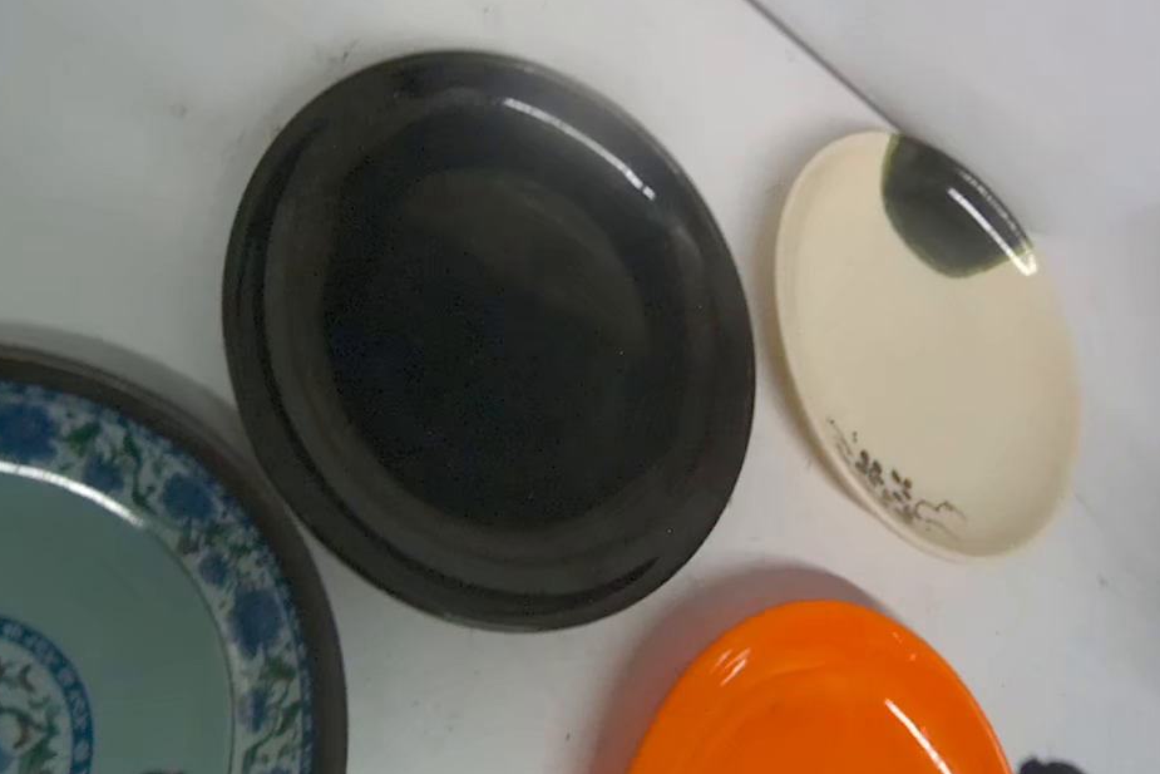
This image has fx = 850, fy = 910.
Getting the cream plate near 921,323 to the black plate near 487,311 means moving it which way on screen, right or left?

Left.

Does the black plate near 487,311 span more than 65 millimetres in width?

Yes.

